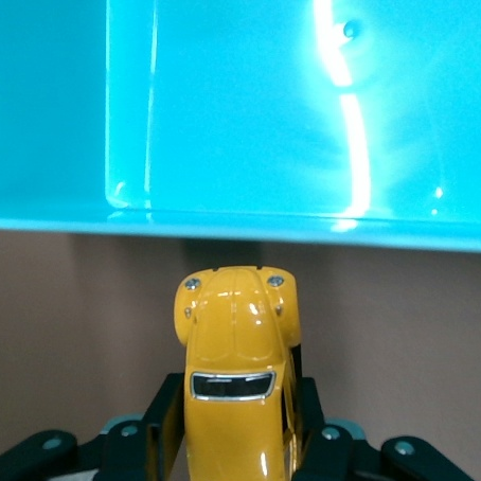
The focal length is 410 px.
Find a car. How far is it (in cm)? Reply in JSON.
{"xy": [233, 393], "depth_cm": 13.9}
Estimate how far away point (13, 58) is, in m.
0.179
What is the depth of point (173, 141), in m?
0.261
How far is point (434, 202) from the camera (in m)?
0.249
